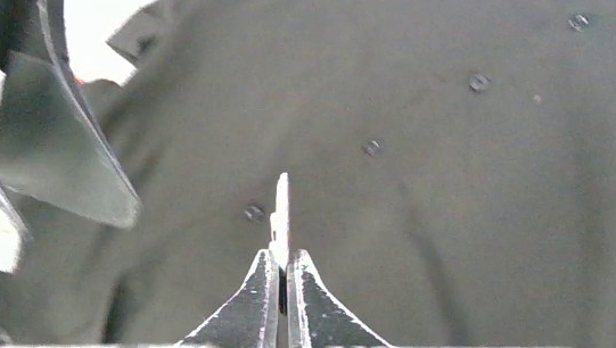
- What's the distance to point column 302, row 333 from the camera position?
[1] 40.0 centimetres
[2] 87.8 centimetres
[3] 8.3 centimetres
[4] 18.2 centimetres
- 3
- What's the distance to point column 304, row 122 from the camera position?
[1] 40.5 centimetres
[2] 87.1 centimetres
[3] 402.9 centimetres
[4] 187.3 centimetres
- 1
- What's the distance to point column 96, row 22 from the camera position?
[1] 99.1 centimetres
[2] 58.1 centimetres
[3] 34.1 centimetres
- 2
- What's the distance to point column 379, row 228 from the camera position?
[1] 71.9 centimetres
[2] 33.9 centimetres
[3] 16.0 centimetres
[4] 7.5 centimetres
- 2
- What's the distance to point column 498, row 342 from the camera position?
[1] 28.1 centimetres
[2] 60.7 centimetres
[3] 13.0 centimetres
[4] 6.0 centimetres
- 1
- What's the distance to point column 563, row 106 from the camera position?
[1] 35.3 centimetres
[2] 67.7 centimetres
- 1
